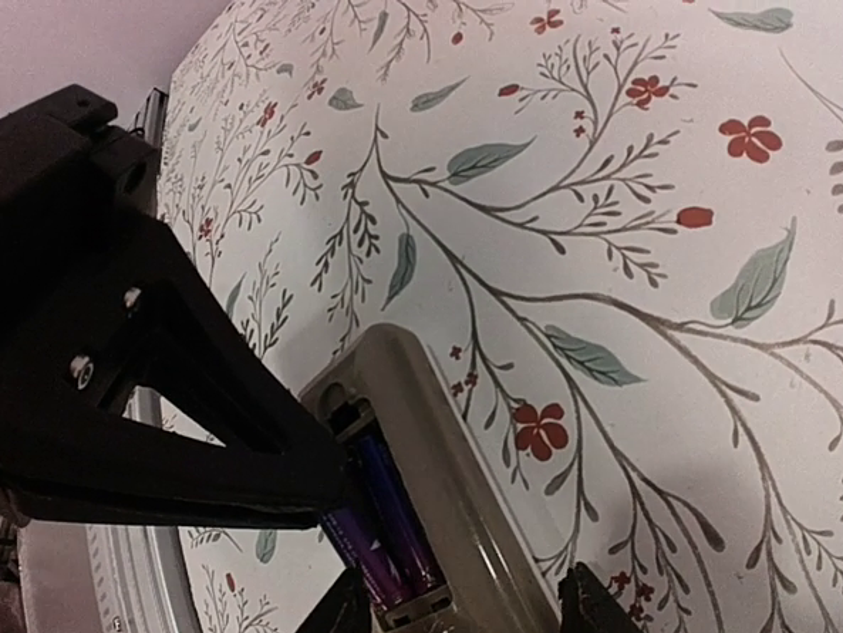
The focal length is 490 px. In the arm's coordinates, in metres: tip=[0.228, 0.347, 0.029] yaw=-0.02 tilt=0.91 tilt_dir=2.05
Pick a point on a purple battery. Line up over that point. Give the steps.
Purple battery: at (374, 470)
Going straight down, the gripper lands at: (470, 584)
Offset right in the image: about -0.026 m
Offset up in the image: about 0.026 m
Image right, in the arm's axes = (cos(yaw), sin(yaw)) = (cos(-0.02), sin(-0.02)) = (1.000, -0.020)
Image up, in the arm's axes = (-sin(yaw), cos(yaw)) = (0.020, 1.000)
Move = offset right * image right + offset up * image up = -0.026 * (1.000, -0.020) + 0.026 * (0.020, 1.000) = (-0.025, 0.027) m
Goal = tip + move = (0.228, 0.347) + (-0.025, 0.027) = (0.203, 0.374) m
Length of the move = sqrt((-0.025)^2 + 0.027^2) = 0.037 m
Lined up already (within 0.02 m)? 0.037 >= 0.02, so no
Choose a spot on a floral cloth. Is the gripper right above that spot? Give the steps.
Floral cloth: at (630, 209)
Going straight down, the gripper lands at: (470, 584)
Offset right in the image: about 0.041 m
Offset up in the image: about 0.090 m
Image right, in the arm's axes = (cos(yaw), sin(yaw)) = (cos(-0.02), sin(-0.02)) = (1.000, -0.020)
Image up, in the arm's axes = (-sin(yaw), cos(yaw)) = (0.020, 1.000)
Move = offset right * image right + offset up * image up = 0.041 * (1.000, -0.020) + 0.090 * (0.020, 1.000) = (0.043, 0.089) m
Goal = tip + move = (0.228, 0.347) + (0.043, 0.089) = (0.271, 0.436) m
Length of the move = sqrt(0.043^2 + 0.089^2) = 0.099 m
Lined up (within 0.02 m)? 0.099 >= 0.02, so no
